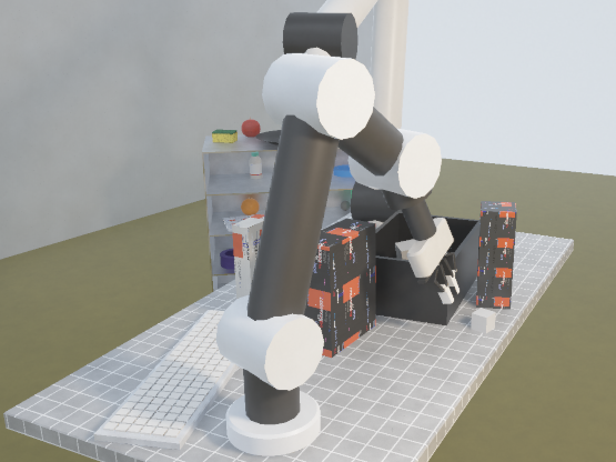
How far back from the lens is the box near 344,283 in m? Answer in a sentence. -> The image puts the box near 344,283 at a depth of 1.31 m.
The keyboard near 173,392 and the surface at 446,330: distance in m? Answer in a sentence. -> As the crow flies, the keyboard near 173,392 to the surface at 446,330 is 0.52 m.
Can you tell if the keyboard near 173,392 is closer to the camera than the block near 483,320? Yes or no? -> Yes
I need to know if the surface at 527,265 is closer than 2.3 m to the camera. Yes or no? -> Yes
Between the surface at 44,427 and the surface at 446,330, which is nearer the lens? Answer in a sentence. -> Of the surface at 446,330 and the surface at 44,427, the shallower in depth is the surface at 44,427.
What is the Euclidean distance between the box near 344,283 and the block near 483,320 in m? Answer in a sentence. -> Between the box near 344,283 and the block near 483,320, the distance is 0.28 m.
